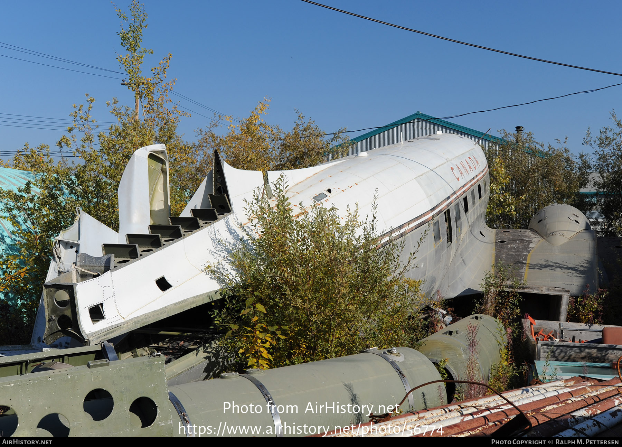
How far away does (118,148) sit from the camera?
1455 cm

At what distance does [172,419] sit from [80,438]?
870 millimetres

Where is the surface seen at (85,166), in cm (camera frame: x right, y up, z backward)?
(-675, 171, -1412)

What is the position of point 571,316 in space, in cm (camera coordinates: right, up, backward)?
(807, -288, -1465)

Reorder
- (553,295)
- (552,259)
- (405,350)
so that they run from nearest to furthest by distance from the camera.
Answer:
(405,350) → (553,295) → (552,259)

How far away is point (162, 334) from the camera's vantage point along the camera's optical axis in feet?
31.9

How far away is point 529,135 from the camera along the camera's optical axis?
2739cm

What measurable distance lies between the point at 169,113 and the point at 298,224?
12.2 m

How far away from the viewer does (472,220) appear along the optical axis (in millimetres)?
16844

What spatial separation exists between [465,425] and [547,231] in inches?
573

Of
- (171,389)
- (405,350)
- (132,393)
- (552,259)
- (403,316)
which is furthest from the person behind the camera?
(552,259)

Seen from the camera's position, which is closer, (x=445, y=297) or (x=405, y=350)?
(x=405, y=350)

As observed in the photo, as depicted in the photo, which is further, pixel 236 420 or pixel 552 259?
pixel 552 259

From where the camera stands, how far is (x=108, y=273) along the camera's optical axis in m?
7.71

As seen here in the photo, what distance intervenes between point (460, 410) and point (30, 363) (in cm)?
590

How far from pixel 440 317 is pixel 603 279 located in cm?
836

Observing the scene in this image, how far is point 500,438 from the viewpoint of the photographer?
4.60 metres

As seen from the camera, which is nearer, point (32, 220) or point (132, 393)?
point (132, 393)

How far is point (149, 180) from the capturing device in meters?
10.4

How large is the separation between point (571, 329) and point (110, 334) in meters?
11.2

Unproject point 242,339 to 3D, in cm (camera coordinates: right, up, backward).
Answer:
(-118, -199, -811)

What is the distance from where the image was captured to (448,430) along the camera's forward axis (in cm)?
512

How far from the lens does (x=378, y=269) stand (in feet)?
27.9
